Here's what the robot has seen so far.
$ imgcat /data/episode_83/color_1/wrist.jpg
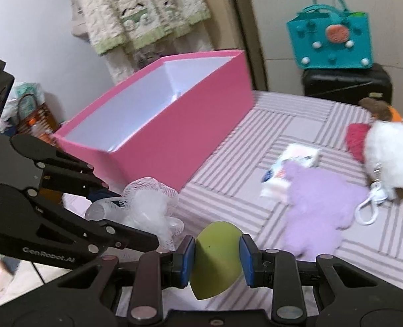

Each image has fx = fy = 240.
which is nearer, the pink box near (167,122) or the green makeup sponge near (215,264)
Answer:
The green makeup sponge
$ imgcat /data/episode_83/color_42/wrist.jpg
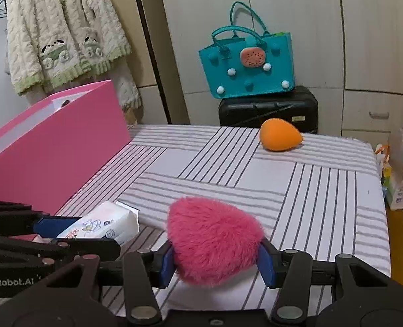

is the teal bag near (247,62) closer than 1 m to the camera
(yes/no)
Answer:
Yes
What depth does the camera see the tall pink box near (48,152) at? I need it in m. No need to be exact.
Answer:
Around 0.26 m
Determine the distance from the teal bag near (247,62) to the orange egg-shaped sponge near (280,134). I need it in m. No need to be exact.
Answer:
Around 0.55 m
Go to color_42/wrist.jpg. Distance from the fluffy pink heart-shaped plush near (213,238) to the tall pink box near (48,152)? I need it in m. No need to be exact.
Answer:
Around 0.25 m
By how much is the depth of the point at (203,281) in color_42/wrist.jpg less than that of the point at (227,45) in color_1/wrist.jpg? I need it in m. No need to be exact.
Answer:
1.11 m
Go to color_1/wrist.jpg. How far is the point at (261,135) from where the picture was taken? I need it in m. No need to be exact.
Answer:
Around 0.38 m
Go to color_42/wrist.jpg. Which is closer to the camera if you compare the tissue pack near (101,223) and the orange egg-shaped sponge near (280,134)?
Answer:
The tissue pack
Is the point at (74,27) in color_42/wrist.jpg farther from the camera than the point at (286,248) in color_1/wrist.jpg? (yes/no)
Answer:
Yes
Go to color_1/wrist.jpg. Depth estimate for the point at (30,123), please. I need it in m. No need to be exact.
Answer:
Around 0.95 m
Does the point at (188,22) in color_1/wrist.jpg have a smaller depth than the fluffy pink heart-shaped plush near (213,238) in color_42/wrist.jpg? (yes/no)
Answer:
No
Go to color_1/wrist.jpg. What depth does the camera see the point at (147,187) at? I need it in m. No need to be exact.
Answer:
Around 0.21 m
